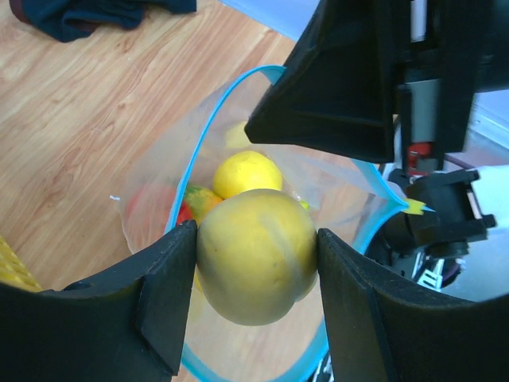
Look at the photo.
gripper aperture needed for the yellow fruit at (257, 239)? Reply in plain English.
roughly 51 mm
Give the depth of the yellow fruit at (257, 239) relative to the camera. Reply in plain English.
Maybe 126 mm.
